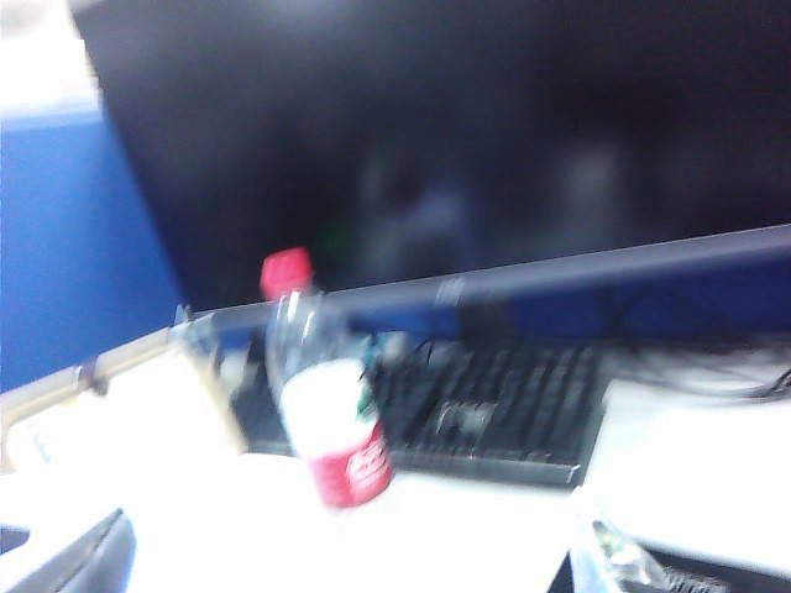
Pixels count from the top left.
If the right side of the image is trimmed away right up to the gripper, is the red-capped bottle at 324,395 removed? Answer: no
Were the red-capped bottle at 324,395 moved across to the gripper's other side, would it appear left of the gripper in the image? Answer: no
